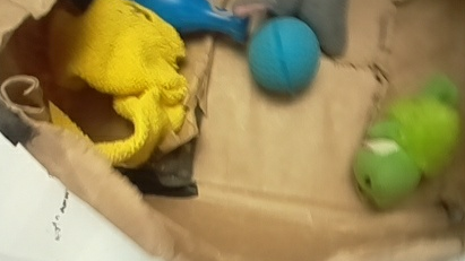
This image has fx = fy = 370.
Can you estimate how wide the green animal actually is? Close to 4.2 centimeters.
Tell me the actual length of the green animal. close to 6.4 centimeters
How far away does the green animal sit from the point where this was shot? 19.2 centimeters from the camera.
